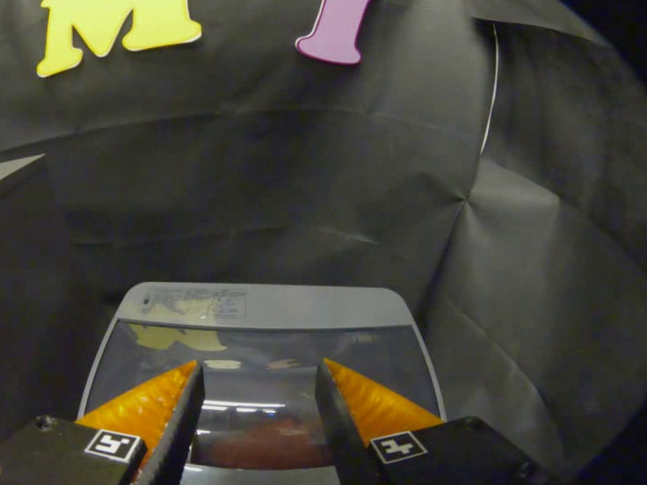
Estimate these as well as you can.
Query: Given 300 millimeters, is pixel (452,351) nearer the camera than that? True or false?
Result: False
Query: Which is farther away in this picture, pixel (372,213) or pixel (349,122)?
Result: Pixel (372,213)
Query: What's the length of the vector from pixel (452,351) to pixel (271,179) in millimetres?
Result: Around 554 millimeters
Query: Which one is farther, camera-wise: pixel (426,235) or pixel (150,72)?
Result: Pixel (426,235)
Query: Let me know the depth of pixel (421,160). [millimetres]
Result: Around 436 millimeters
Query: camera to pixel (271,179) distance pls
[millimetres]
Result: Around 430 millimeters
